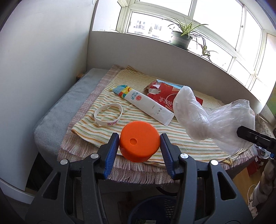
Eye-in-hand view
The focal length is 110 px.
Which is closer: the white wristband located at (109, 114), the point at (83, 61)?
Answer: The nearer one is the white wristband located at (109, 114).
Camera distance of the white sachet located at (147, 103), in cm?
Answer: Close to 26.5 cm.
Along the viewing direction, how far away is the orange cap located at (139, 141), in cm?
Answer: About 10.4 cm from the camera.
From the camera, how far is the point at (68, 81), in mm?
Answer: The depth is 361 mm.
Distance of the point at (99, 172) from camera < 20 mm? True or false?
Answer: False
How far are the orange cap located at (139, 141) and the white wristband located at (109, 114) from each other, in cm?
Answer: Best guess: 14.7 cm.
